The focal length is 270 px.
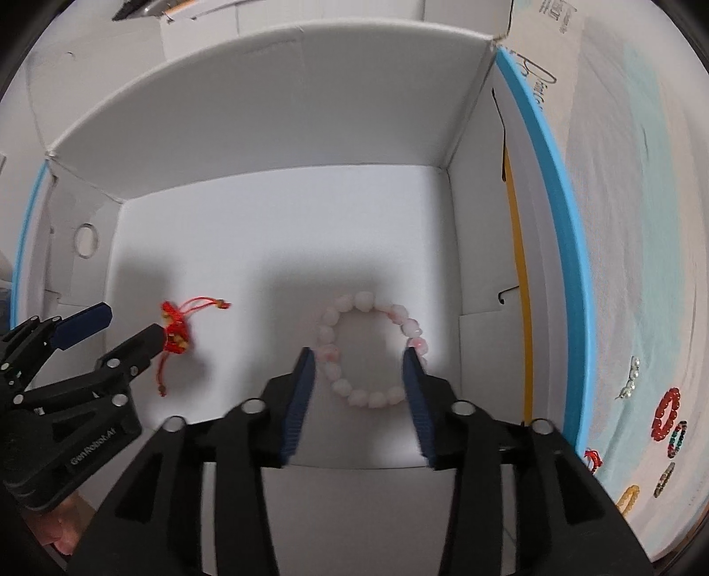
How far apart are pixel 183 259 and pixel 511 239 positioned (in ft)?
0.72

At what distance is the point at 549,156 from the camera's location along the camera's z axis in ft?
0.22

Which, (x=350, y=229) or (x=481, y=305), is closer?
(x=481, y=305)

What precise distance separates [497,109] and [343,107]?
0.280ft

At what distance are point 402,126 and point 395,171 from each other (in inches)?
1.74

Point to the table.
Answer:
[629,248]

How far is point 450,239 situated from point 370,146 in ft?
0.28

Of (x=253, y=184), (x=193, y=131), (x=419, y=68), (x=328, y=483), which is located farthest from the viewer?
(x=253, y=184)

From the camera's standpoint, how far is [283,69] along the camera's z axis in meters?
0.10

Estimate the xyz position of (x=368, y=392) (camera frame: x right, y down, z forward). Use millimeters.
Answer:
(4, 66, 165)

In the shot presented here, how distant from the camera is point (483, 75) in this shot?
96 mm

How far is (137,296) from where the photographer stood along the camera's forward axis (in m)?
0.18

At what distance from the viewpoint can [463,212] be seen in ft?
0.54

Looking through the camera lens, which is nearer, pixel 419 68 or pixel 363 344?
pixel 419 68

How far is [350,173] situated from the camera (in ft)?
0.62

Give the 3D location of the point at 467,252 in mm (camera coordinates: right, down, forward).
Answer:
(66, -22, 161)

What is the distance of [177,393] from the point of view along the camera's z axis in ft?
0.55

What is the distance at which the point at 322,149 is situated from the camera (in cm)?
17.2
